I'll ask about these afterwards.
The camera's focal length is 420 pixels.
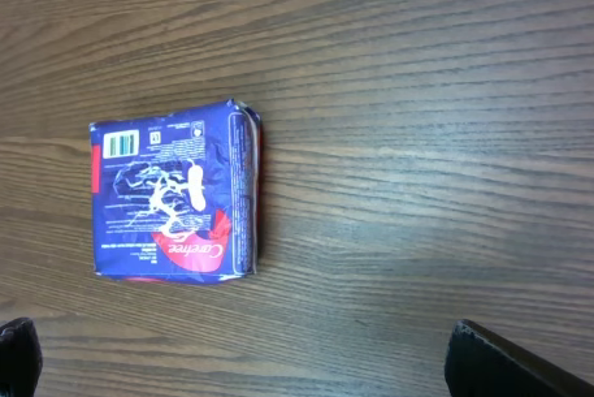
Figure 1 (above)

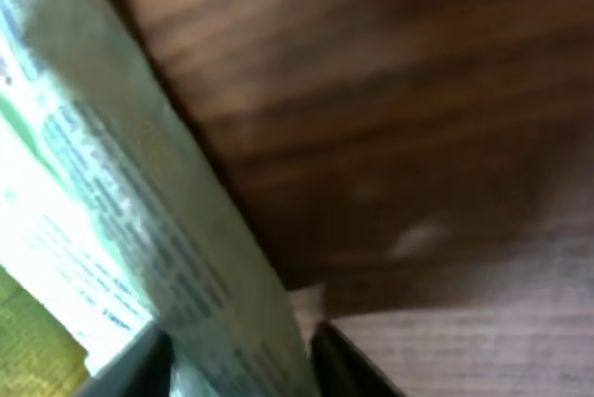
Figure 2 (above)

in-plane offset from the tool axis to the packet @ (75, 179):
3 cm to the left / 4 cm up.
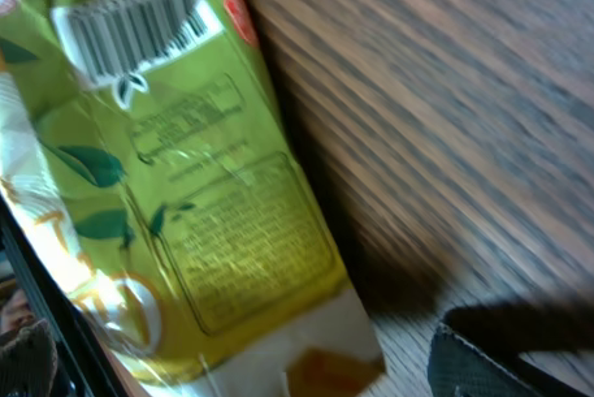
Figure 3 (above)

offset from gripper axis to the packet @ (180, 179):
1 cm to the left / 4 cm up.
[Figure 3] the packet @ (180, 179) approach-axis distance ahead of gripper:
1 cm.
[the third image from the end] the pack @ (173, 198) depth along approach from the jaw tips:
19 cm.
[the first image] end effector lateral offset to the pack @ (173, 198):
5 cm to the left.
